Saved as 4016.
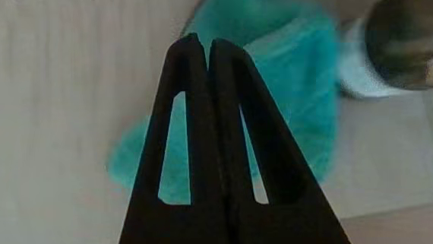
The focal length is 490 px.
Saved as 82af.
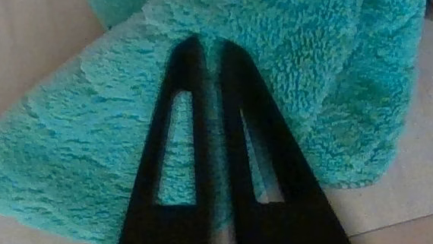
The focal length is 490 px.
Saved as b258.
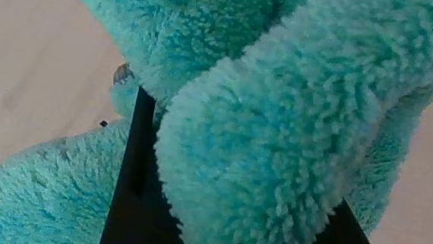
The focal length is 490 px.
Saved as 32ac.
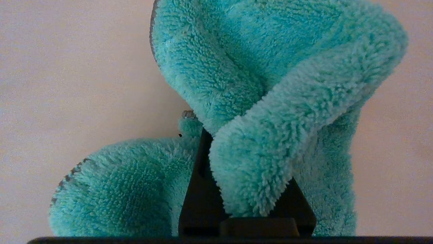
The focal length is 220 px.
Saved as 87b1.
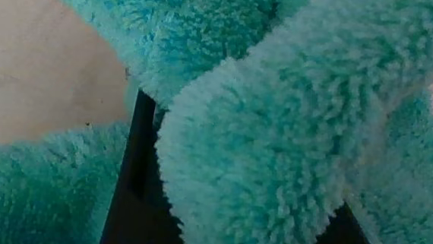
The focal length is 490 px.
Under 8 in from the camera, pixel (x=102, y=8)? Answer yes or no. Yes
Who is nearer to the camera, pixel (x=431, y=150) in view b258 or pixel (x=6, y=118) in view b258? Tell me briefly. That's pixel (x=6, y=118) in view b258.
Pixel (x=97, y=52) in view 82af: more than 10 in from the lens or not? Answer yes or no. No
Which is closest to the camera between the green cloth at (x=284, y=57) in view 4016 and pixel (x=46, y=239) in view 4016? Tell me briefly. The green cloth at (x=284, y=57) in view 4016, by the look of it.
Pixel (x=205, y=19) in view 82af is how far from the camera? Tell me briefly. The camera is 5 in from pixel (x=205, y=19) in view 82af.
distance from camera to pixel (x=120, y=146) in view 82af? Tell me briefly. I'd estimate 7 in.
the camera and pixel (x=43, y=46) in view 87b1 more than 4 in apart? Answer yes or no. Yes
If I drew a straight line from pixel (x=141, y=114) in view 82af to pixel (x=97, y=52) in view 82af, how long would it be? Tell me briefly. Roughly 1 in.
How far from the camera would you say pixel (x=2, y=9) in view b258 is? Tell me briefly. Looks like 10 in.
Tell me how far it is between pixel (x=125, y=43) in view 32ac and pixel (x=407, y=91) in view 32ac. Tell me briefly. Straight line: 7 in.
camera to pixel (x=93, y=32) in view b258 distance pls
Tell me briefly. That's 10 in.
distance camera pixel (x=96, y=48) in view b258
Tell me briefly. Pixel (x=96, y=48) in view b258 sits about 10 in away.
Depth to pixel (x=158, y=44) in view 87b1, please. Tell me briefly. 3 in, roughly.
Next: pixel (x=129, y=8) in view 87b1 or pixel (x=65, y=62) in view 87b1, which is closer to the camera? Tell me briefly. Pixel (x=129, y=8) in view 87b1 is nearer the lens.
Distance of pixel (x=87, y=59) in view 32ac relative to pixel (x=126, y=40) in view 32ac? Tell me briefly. I'd say 1 in.
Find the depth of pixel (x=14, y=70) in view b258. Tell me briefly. I'd estimate 10 in.
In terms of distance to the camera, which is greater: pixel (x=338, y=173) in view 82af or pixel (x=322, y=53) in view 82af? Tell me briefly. That would be pixel (x=338, y=173) in view 82af.
